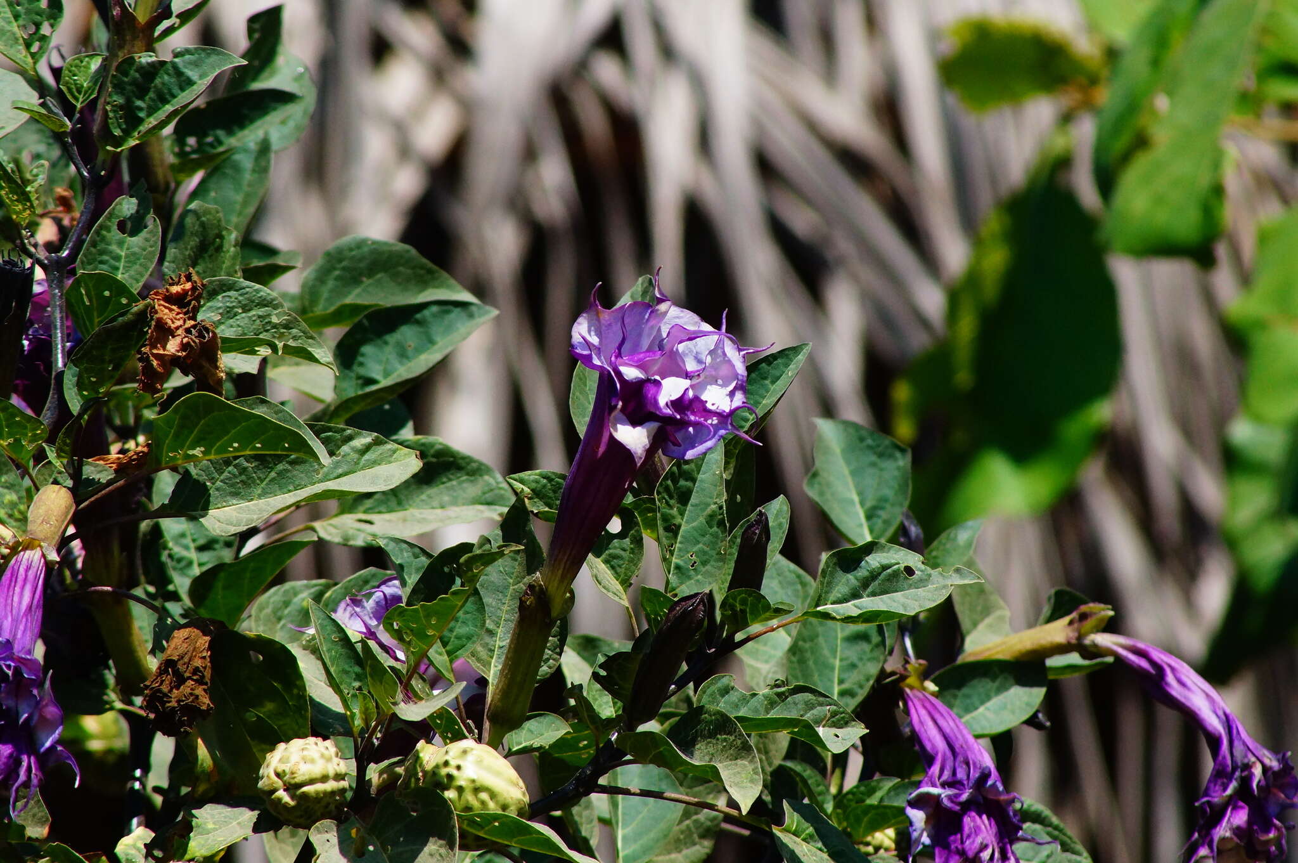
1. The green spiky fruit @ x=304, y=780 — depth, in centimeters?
63.7 centimeters
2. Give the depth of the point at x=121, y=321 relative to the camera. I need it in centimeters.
65.8 centimeters
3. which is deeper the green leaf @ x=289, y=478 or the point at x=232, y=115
the point at x=232, y=115
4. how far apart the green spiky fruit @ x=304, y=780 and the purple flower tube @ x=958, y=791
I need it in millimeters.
261 millimeters
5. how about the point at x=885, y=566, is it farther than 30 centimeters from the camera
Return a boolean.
true
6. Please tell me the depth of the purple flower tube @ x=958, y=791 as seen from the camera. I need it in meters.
0.702 meters
